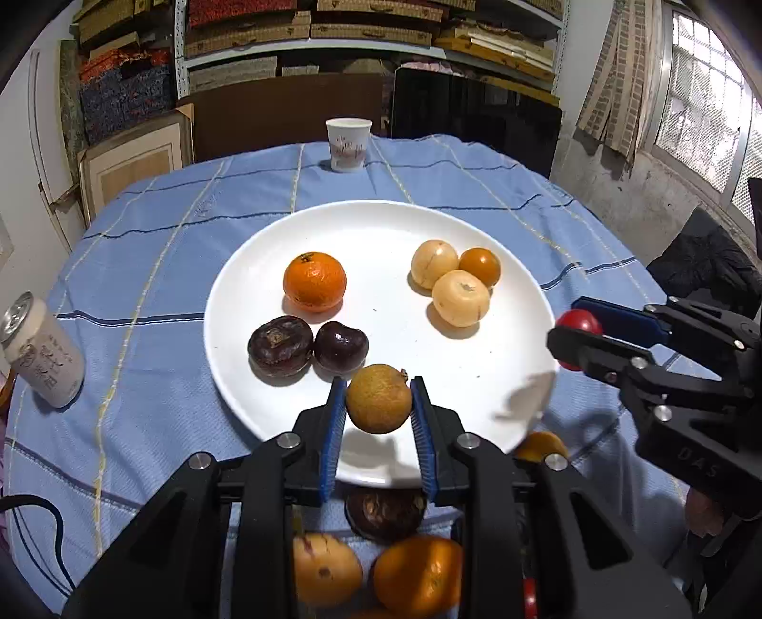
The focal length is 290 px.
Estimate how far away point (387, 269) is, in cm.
25.7
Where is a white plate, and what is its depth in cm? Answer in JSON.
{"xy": [381, 224], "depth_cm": 28.2}
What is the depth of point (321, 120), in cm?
103.2
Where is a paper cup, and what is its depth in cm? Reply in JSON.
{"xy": [349, 143], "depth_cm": 39.0}
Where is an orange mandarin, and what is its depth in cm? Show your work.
Position in the image: (315, 281)
Endpoints: (283, 276), (345, 288)
Size in pixels = sqrt((345 - 283)^2 + (288 - 276)^2) = 63 px
Physical size ≈ 4.5 cm
Distance = focal length * physical size / size in pixels = 290 * 4.5 / 63 = 20.7 cm
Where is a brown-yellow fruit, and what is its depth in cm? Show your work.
Position in the image: (379, 399)
Endpoints: (345, 399), (412, 399)
Size in pixels = 412 - 345 = 67 px
Physical size ≈ 2.5 cm
Distance = focal length * physical size / size in pixels = 290 * 2.5 / 67 = 10.8 cm
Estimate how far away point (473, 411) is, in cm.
17.2
